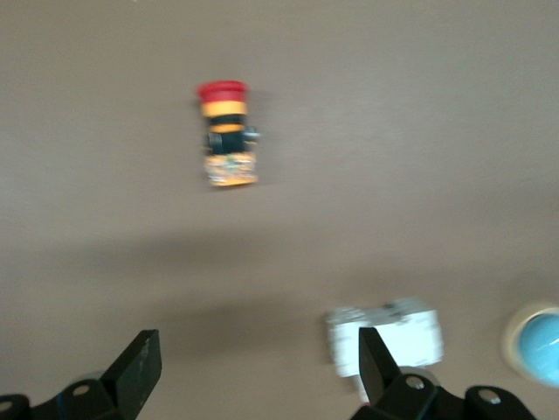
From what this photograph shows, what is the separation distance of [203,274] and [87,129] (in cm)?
15.3

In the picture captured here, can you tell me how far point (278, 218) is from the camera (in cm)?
28.6

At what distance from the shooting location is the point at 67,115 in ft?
0.900

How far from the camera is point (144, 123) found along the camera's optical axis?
0.277m

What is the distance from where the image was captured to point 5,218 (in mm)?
278

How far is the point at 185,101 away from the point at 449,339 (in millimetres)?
307

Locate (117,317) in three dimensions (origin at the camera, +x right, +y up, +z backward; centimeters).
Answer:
(-14.0, -9.0, -28.7)

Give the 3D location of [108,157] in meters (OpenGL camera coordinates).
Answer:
(-0.143, 0.044, -0.278)

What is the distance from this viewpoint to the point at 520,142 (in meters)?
0.288

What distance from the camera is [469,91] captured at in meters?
0.284

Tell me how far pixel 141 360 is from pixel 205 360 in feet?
0.587

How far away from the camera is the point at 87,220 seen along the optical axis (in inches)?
11.05

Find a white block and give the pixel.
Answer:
(384,336)

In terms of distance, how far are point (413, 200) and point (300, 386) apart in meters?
0.190

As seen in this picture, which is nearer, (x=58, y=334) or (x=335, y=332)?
(x=335, y=332)

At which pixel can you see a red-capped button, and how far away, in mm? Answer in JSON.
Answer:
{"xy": [225, 131], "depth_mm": 253}

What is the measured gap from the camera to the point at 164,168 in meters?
0.280
